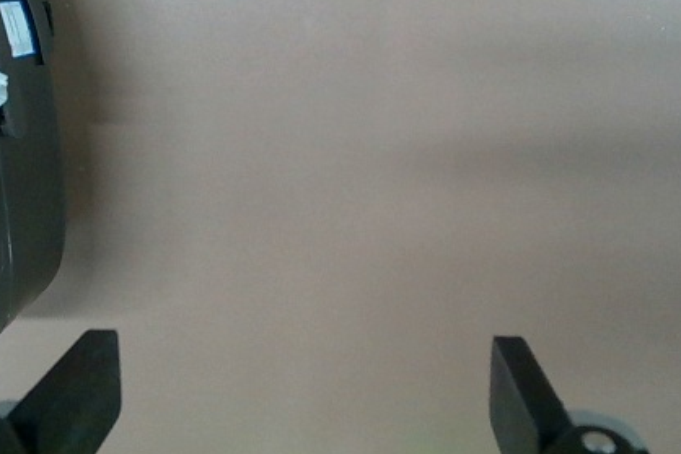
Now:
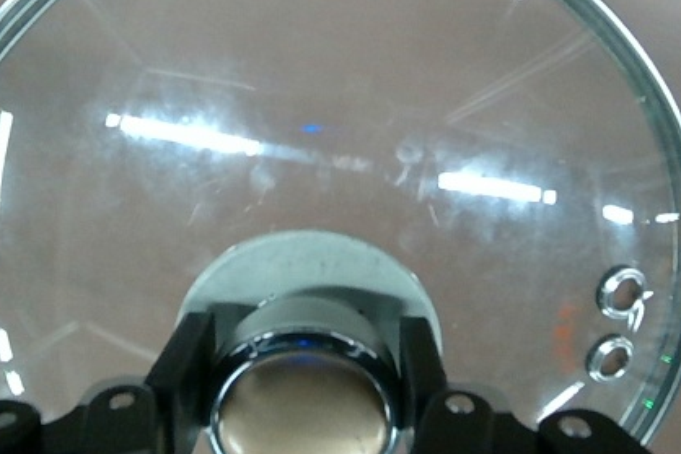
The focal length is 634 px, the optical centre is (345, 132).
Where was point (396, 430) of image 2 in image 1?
moved
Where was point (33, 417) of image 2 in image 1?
on the gripper
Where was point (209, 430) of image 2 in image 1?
moved
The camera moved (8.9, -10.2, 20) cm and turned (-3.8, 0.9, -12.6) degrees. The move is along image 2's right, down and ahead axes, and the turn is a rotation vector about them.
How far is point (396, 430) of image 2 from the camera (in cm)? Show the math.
Match in image 1: it moved, so can't triangulate
Depth ≈ 13.8 cm
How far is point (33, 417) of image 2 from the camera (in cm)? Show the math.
Match in image 1: it moves with the camera, so can't triangulate
Depth ≈ 10.8 cm
